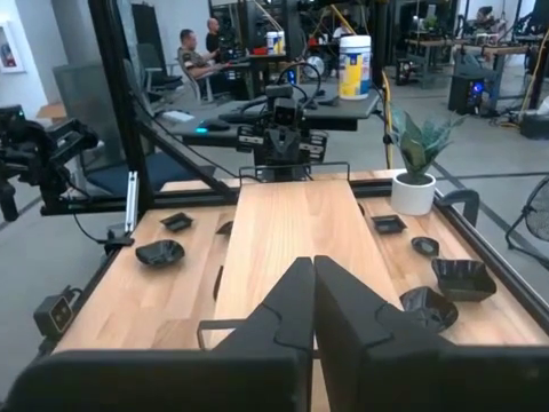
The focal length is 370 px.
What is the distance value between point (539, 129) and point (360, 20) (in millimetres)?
3490

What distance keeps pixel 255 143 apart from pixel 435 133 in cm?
38.7

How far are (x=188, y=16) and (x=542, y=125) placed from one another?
179.08 inches

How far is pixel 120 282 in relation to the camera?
691 mm

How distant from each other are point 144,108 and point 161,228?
299 millimetres

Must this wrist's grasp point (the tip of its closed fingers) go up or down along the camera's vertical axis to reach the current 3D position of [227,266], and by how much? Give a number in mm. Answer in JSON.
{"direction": "down", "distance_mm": 55}

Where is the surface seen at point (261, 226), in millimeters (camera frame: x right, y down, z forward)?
(-19, 29, 544)

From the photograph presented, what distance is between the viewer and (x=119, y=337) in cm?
56.5

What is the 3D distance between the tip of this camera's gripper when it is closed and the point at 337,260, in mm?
356

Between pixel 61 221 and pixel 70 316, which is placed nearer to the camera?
pixel 70 316

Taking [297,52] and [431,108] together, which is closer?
[297,52]

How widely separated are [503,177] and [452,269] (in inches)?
115.87

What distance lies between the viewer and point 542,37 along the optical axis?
12.872 feet

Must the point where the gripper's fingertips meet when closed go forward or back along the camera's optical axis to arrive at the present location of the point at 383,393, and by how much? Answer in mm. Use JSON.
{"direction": "back", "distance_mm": 55}

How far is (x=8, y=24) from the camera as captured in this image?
183.04 inches

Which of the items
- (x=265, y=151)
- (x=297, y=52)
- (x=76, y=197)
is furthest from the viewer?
(x=297, y=52)

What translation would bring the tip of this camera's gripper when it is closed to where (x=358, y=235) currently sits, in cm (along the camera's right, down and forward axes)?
(10.3, 2.1, 39.7)

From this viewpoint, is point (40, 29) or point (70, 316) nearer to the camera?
point (70, 316)

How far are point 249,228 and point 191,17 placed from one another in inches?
210.41

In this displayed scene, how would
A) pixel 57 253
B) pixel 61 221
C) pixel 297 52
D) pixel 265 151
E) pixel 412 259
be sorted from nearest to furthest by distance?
pixel 412 259
pixel 265 151
pixel 297 52
pixel 57 253
pixel 61 221

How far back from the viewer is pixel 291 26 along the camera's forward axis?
4.562ft

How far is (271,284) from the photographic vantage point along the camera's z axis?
42.1 cm

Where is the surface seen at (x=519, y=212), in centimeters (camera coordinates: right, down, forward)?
(170.2, 4.4, 252.2)

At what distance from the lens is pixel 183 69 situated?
4741 millimetres

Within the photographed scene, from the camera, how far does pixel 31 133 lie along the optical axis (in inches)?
33.65

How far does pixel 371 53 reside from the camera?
1312 mm

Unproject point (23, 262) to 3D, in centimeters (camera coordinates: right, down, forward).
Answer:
(-155.5, 35.2, 229.5)
